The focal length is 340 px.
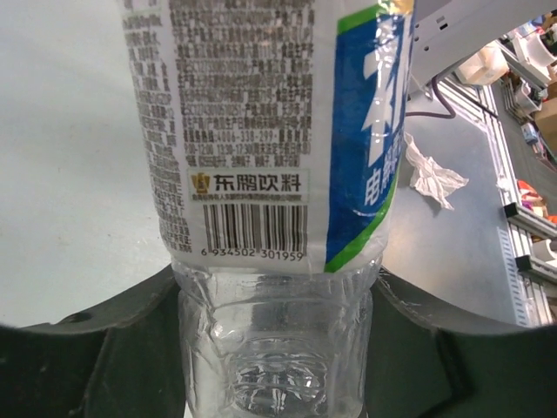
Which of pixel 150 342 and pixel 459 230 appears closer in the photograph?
pixel 150 342

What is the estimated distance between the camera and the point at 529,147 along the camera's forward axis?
10.163ft

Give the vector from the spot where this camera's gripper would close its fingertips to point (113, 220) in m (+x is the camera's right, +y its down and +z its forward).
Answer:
(-0.165, -0.009, 0.187)

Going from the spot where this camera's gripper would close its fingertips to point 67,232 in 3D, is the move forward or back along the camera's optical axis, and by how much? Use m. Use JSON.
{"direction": "forward", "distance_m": 0.163}

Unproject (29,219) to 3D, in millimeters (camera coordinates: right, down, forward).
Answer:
(-226, 7, 301)

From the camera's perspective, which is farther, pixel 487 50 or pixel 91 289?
pixel 487 50

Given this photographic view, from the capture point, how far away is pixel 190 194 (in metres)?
0.08

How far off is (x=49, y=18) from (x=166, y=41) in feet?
1.45

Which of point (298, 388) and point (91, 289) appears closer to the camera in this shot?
point (298, 388)

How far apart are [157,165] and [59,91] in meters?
0.37

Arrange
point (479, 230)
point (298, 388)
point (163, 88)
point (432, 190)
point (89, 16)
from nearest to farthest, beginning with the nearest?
1. point (163, 88)
2. point (298, 388)
3. point (89, 16)
4. point (432, 190)
5. point (479, 230)

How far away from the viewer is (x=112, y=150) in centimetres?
36.2

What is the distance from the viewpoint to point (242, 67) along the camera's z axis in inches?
2.55

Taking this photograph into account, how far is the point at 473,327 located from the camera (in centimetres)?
6.2

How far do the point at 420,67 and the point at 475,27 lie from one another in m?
0.07

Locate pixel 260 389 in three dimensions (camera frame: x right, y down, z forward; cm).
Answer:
(-0.6, 5.3, 10.1)

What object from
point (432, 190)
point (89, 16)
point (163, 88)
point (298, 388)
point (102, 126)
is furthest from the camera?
point (432, 190)

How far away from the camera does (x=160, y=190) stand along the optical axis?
0.08 meters

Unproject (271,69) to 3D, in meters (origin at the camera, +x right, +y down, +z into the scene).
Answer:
(-0.002, -0.027, 0.064)

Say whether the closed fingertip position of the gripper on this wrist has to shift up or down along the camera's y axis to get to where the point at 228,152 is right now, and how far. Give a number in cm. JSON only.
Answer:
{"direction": "up", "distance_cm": 3.0}

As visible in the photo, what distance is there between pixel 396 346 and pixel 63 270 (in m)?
0.31

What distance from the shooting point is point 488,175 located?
75.8cm

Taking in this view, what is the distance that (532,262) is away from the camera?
2.148 feet

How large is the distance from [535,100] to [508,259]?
3371 millimetres

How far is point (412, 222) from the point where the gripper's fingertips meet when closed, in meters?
0.47

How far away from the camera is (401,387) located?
0.259 ft

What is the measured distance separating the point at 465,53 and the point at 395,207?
0.24m
